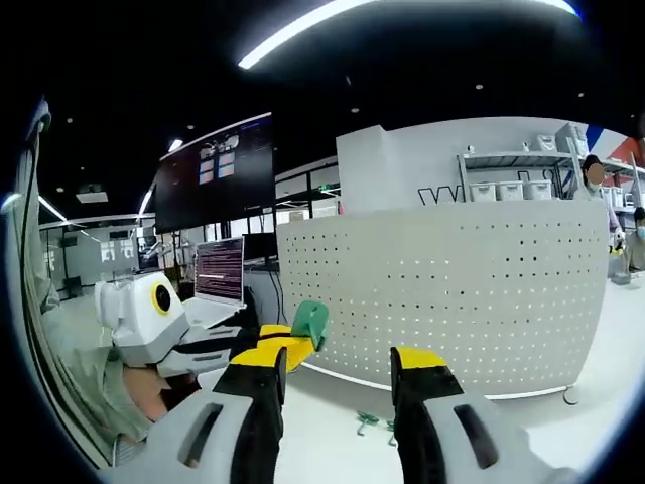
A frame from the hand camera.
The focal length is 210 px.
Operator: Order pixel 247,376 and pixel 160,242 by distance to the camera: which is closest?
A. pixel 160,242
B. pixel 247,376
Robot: B.
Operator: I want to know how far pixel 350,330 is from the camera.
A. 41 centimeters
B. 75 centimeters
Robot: A.
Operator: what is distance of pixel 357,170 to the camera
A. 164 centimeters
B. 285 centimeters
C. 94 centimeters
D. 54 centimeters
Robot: B.
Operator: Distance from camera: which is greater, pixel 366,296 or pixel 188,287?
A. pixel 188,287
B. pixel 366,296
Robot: A.
